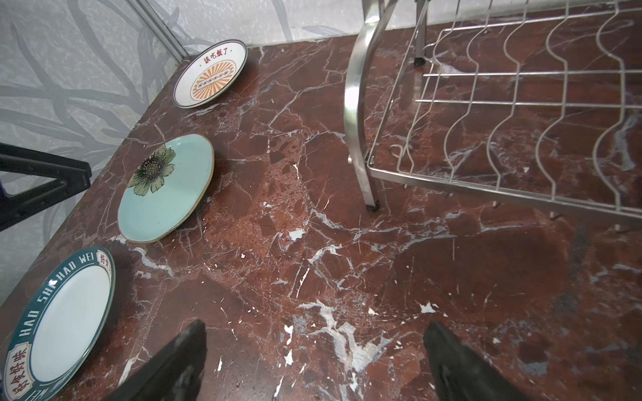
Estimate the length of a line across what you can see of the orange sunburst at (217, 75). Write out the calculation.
Physical size ≈ 12.2 cm
Opposite edges: (191, 97), (234, 63)
Apparent size = √((234 - 191)² + (97 - 63)²) = 55 px
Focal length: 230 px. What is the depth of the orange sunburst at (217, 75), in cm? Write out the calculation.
Depth = focal length × physical size / apparent size = 230 × 12.2 / 55 = 51.0 cm
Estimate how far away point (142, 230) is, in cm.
36.6
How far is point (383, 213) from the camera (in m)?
0.260
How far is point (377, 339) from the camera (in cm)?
21.1
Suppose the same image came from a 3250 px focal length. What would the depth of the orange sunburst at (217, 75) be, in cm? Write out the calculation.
Depth = focal length × physical size / apparent size = 3250 × 12.2 / 55 = 720.9 cm
